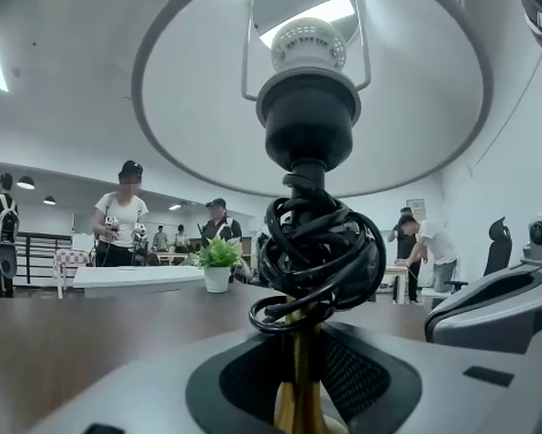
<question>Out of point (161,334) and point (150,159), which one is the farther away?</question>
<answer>point (150,159)</answer>
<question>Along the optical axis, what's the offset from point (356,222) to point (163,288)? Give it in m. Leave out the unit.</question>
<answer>0.612</answer>
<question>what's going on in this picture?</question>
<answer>a lamp with a black cord bundled around its stem is seen up close over a brown table, with a small potted plant and several people standing around a bright room behind it.</answer>
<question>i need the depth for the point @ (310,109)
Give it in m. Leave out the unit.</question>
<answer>0.103</answer>
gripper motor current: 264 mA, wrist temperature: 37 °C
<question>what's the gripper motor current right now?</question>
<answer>the gripper motor current is 264 mA.</answer>
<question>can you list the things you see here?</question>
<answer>there's a lamp with a shade and a bulb, a coiled black cable, a green plant in a white pot, a brown tabletop, a black chair and a few people.</answer>
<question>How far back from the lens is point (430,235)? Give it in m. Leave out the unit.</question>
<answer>1.544</answer>
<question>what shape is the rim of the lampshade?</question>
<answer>it's round, showing up as a wide oval from this angle.</answer>
